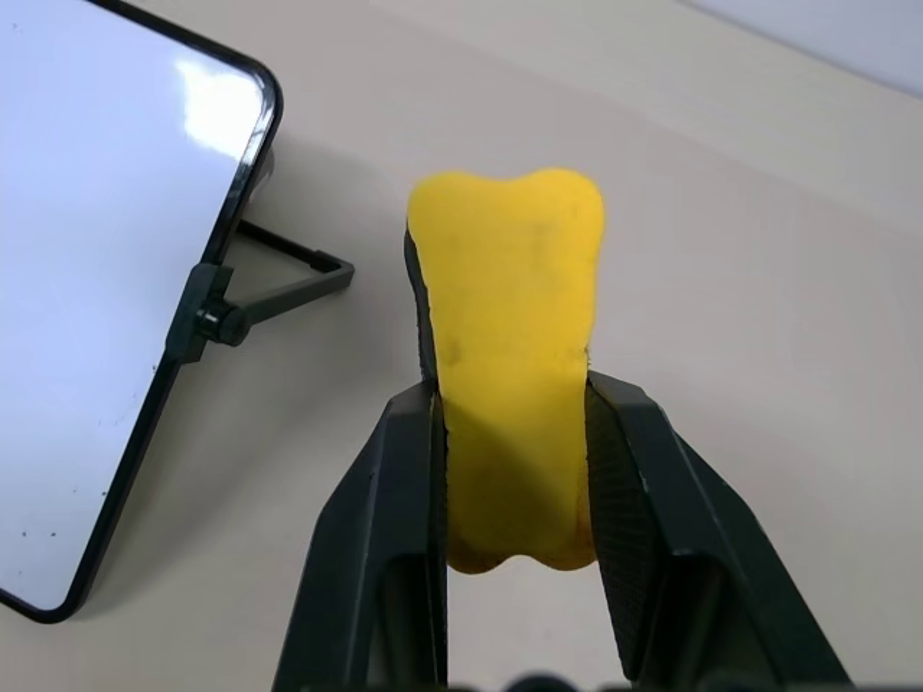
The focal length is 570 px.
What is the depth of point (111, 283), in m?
0.190
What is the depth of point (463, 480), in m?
0.090
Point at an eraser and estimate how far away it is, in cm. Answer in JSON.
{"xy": [508, 361], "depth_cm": 9.0}
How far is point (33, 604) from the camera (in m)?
0.206
